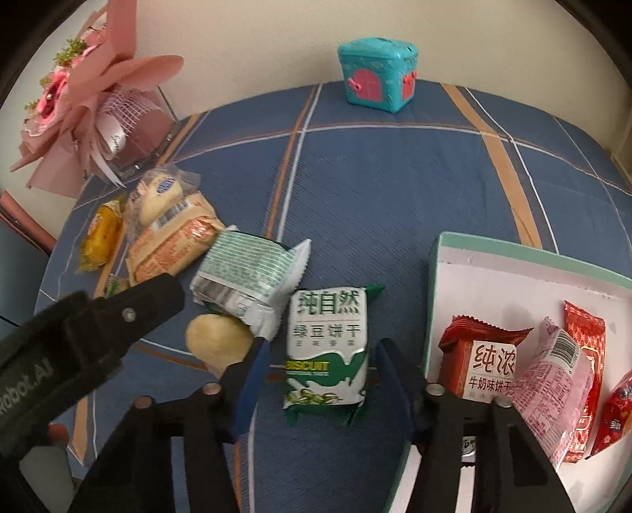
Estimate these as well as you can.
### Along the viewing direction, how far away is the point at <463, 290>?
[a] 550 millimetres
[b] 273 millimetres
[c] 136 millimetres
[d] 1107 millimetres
c

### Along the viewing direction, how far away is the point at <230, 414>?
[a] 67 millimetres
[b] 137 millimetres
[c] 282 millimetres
a

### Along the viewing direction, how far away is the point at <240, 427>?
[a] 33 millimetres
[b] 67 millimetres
b

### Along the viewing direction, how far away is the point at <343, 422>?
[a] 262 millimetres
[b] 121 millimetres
b

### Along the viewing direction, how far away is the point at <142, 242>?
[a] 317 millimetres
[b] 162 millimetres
b

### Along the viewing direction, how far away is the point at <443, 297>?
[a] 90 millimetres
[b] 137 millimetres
b

